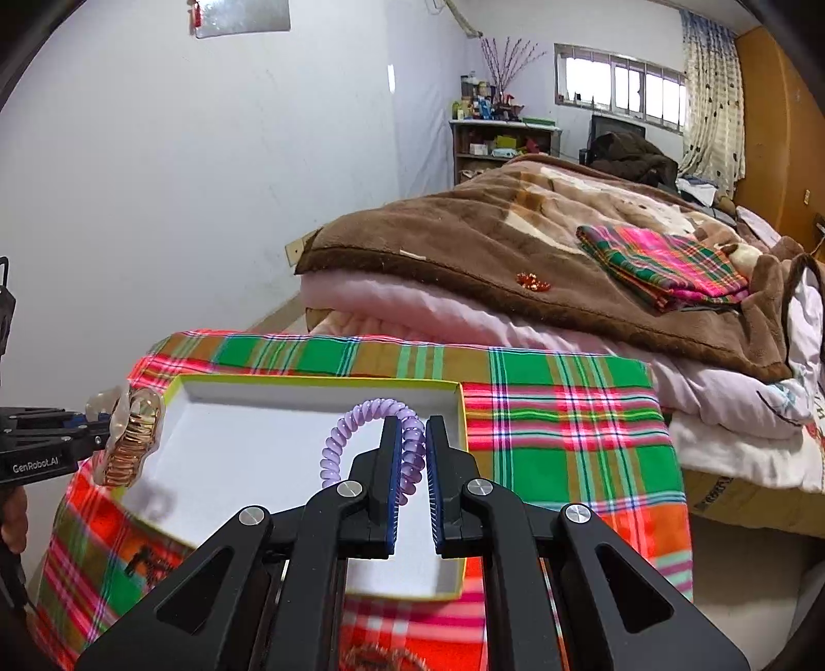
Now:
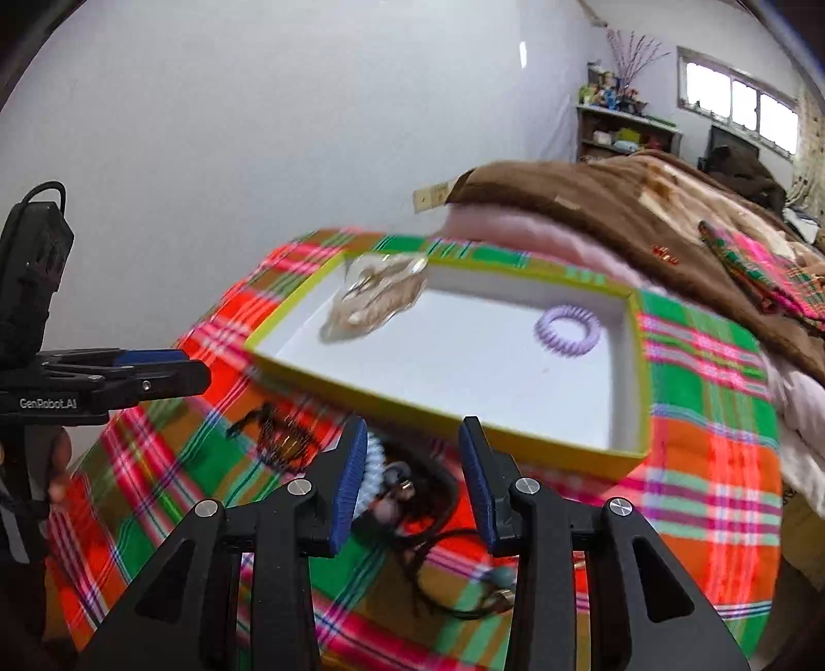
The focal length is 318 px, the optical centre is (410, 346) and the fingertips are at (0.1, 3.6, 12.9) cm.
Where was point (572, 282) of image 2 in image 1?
[392, 381]
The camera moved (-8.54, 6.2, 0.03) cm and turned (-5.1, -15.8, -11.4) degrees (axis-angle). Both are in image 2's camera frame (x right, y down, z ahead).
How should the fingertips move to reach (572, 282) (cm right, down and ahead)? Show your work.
Match in image 1: (392, 381)
Lens distortion: too large to triangulate
Depth ≈ 23.4 cm
Right of the camera ≈ 13.4 cm
Down from the camera ≈ -5.3 cm
Offset = (right, down, depth) − fingertips = (13.4, -5.3, 23.4) − (0.1, 3.6, 12.9) = (13.3, -8.9, 10.5) cm
Would closing now pinch that exact spot? no
